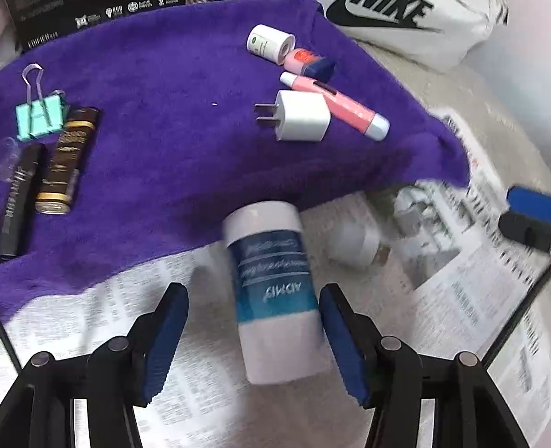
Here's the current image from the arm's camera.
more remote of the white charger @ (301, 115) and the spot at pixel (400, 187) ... the spot at pixel (400, 187)
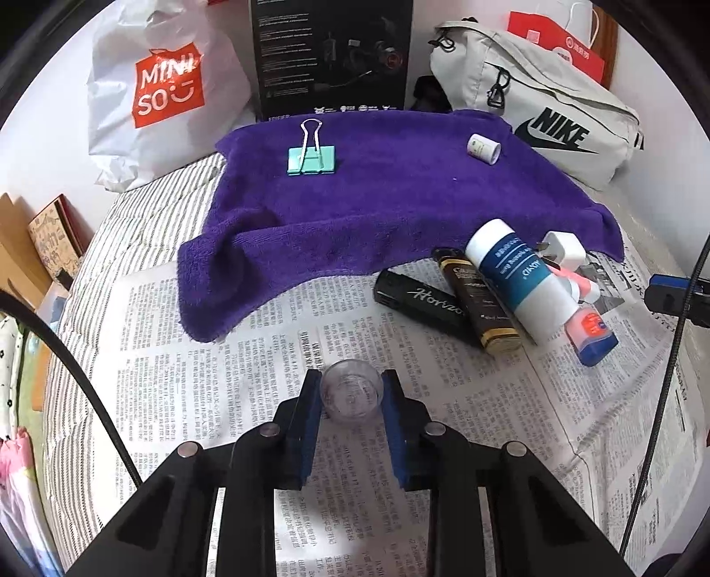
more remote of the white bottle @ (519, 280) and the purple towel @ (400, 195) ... the purple towel
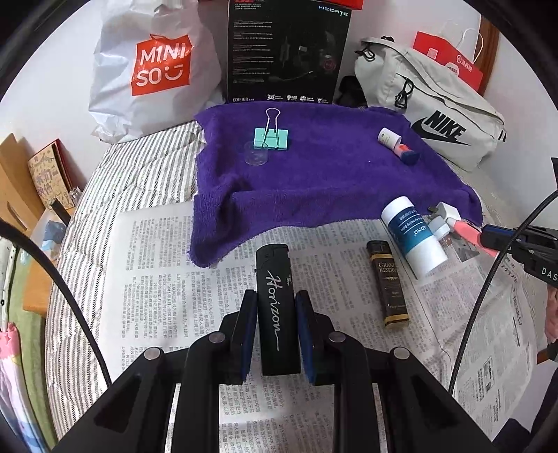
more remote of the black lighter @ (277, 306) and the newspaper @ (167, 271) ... the newspaper
